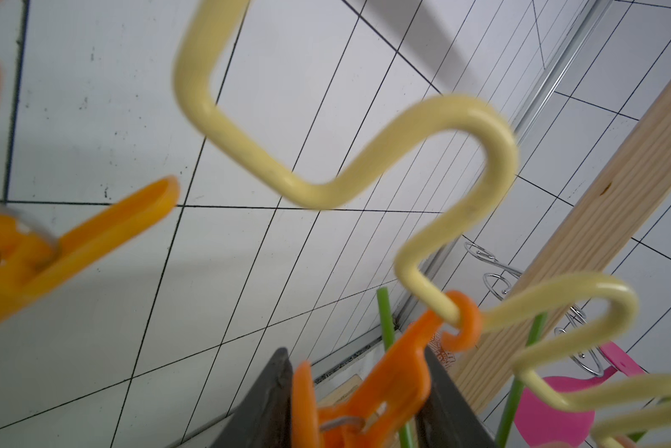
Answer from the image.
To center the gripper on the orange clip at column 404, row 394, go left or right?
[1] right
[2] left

[1] right

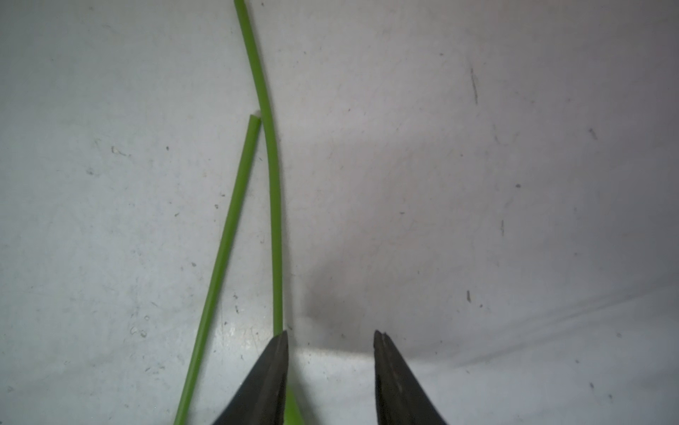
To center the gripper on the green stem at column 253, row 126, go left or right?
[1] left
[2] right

[1] left

